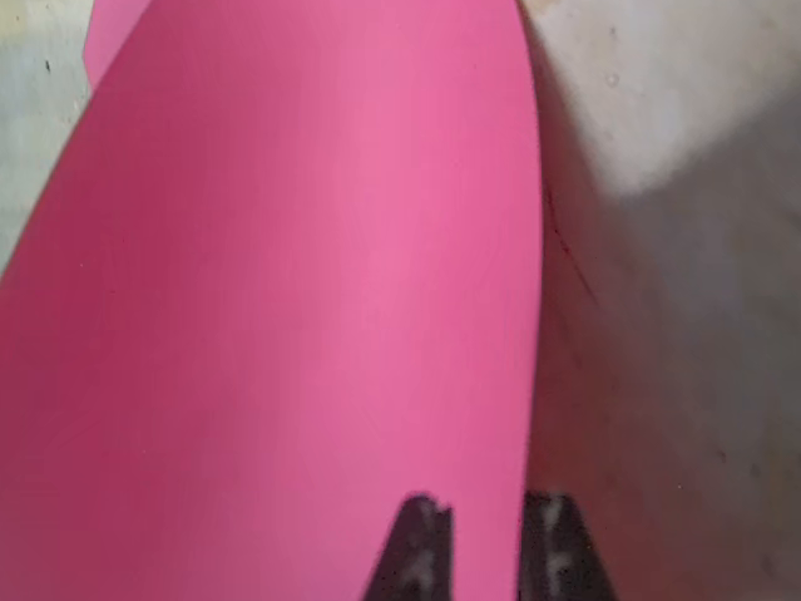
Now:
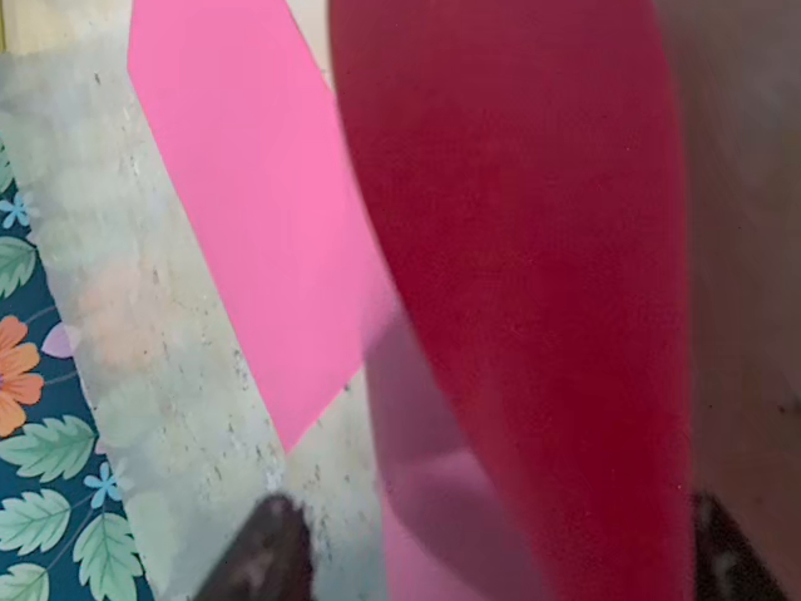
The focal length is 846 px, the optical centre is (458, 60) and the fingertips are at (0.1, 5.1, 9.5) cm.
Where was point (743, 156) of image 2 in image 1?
[790, 177]
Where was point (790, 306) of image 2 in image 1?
out of view
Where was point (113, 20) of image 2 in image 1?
[72, 5]
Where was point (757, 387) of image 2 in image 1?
[780, 436]
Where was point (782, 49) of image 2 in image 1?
out of view
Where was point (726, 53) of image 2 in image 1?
[781, 61]
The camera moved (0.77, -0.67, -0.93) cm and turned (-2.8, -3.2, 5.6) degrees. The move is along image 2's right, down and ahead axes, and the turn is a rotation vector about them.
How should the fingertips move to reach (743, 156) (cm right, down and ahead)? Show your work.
In image 1: (790, 177)
Lens distortion: small
Corrected for the turn = (790, 177) rotated by (2.8, 3.2, -5.6) degrees = (852, 102)
Disparity in x = 852 − 743 = 109 px
Pixels from centre = 852 − 458 = 394 px
Depth = (focal length × move right − pixels from centre × move ahead) ÷ disparity = (846 × 0.77 − 394 × (-0.93)) ÷ 109 = (651.42 − (-366.42)) ÷ 109 = 1017.84 ÷ 109 = 9.3 cm
Right of the camera = (x − centre x) × depth ÷ focal length = (743 − 458) × 9.3 ÷ 846 = 3.1 cm
Down from the camera = (y − centre y) × depth ÷ focal length = (156 − 60) × 9.3 ÷ 846 = 1.1 cm
From the fingertips = (right, down, depth) − fingertips = (3.1, 1.1, 9.3) − (0.1, 5.1, 9.5) = (3.0, -4.0, -0.2) cm
If I closed now, would that point be between the fingertips? no
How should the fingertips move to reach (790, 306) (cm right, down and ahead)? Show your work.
In image 1: out of view, so can't triangulate
Depth by eye ≈ 9.3 cm
Right of the camera ≈ 3.6 cm
Down from the camera ≈ 2.5 cm
From the fingertips = (right, down, depth) − fingertips = (3.6, 2.5, 9.3) − (0.1, 5.1, 9.5) = (3.5, -2.6, -0.2) cm
If I closed now, would that point be between the fingertips? no
